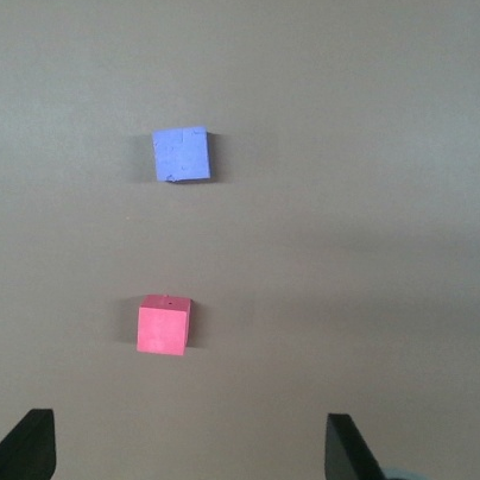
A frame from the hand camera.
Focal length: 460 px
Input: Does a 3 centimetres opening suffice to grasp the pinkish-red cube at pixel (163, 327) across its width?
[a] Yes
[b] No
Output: [b] No
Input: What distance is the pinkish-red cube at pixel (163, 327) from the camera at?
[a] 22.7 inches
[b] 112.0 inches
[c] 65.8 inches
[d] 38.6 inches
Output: [a] 22.7 inches
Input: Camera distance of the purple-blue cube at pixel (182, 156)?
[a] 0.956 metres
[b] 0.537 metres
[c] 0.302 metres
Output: [b] 0.537 metres
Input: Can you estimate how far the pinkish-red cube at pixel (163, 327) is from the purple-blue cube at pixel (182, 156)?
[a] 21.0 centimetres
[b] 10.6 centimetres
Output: [a] 21.0 centimetres
